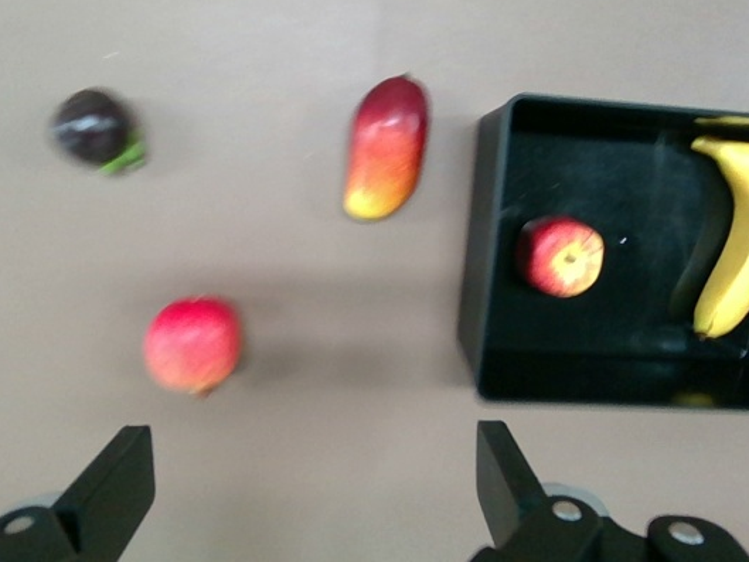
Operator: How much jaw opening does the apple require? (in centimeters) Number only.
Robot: 7.0
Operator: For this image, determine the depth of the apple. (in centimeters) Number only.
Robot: 45.6
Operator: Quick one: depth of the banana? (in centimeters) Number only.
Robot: 51.2
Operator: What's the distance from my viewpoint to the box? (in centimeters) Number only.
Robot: 43.9
